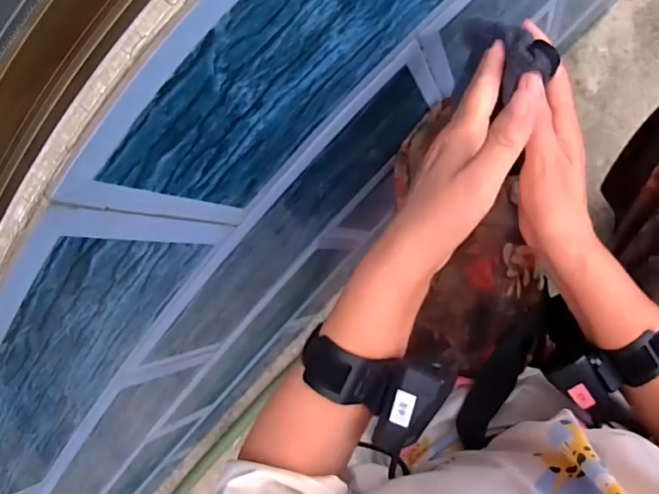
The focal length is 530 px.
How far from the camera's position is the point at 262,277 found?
54.7 centimetres

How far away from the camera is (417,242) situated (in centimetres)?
28.8

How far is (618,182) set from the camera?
562 millimetres

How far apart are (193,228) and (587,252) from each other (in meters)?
0.263

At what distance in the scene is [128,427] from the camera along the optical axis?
1.890 feet

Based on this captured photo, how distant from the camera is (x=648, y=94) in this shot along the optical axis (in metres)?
0.763

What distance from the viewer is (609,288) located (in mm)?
311

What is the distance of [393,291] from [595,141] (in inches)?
26.34

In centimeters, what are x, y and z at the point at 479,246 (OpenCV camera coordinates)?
(13.4, 0.0, 46.2)

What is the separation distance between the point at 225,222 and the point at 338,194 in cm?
16.2

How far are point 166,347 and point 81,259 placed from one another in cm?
23.1

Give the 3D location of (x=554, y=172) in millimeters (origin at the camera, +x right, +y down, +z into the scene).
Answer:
(134, -44, 294)

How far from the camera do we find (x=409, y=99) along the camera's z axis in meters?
0.457

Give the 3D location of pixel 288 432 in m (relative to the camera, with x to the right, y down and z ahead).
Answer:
(-0.031, 0.124, 0.342)

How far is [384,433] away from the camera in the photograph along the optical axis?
32.2 centimetres

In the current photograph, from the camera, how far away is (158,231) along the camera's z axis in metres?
0.327

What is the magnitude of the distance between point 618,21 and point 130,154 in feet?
2.842

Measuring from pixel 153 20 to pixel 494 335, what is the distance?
39.9 cm
